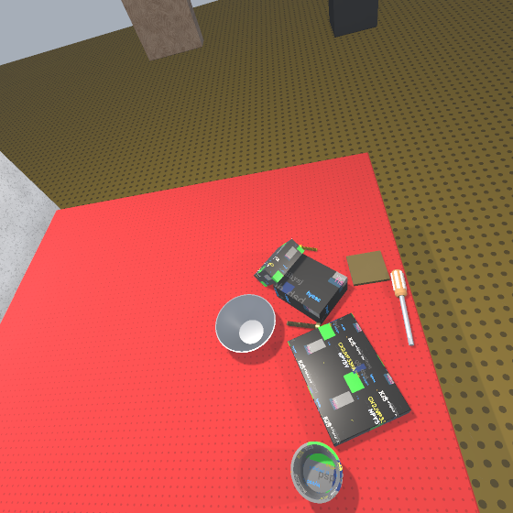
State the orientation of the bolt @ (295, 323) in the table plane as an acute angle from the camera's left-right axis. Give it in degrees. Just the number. 13
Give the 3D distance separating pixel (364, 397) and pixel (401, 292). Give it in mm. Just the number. 165
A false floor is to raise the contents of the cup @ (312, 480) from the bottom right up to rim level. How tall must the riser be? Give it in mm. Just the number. 46
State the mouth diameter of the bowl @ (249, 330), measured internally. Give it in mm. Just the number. 91
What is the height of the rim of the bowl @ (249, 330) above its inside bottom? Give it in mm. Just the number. 39
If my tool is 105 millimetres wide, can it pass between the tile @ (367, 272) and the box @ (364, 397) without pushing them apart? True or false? False
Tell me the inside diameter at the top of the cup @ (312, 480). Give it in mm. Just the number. 50
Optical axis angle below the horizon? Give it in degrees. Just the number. 52
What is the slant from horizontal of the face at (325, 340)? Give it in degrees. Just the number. 0
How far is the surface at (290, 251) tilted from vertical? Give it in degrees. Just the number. 53
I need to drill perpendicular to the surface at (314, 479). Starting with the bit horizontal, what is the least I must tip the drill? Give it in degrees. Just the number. 90
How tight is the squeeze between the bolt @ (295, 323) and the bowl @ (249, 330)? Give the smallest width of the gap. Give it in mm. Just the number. 27
